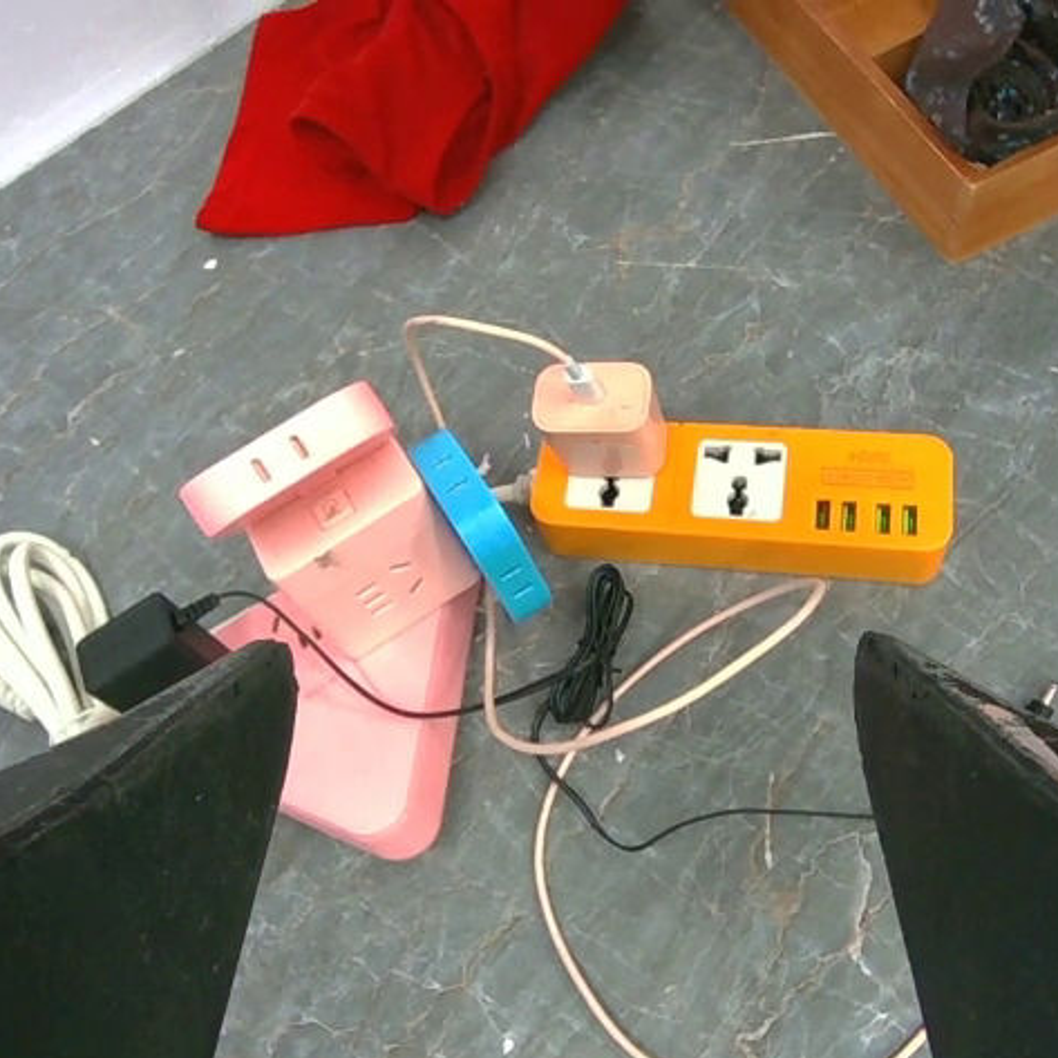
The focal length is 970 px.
Prompt: With respect to the plug, is the orange strip on the right or the left as seen in the photo?
(1) right
(2) left
Response: 1

Prompt: Does the plug measure more than 90 mm in width?
(1) Yes
(2) No
Response: 2

